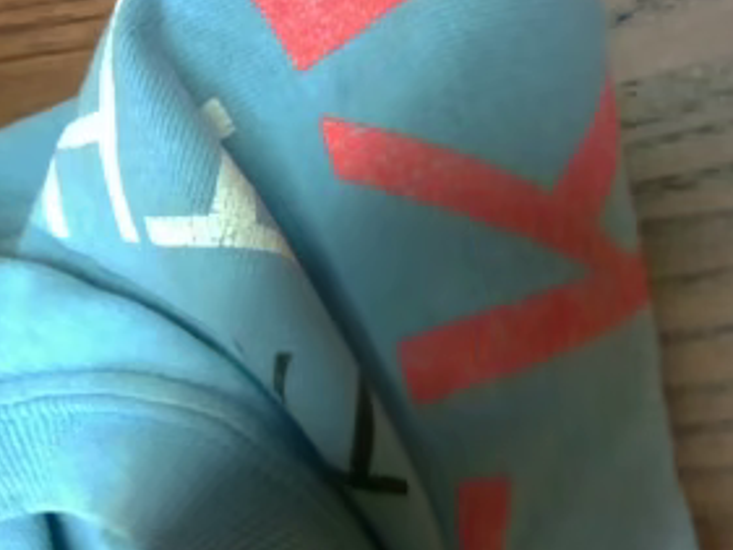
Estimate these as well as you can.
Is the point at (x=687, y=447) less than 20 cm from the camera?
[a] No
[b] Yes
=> b
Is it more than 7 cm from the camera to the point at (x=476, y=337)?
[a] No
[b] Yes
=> b
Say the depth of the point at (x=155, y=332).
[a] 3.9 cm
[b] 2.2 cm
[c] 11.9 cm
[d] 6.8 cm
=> c
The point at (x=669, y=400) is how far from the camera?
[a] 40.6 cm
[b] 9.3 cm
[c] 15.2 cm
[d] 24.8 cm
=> c
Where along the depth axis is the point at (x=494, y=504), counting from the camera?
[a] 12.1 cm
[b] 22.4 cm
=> a
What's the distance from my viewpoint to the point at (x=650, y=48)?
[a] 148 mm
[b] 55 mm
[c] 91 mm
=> a
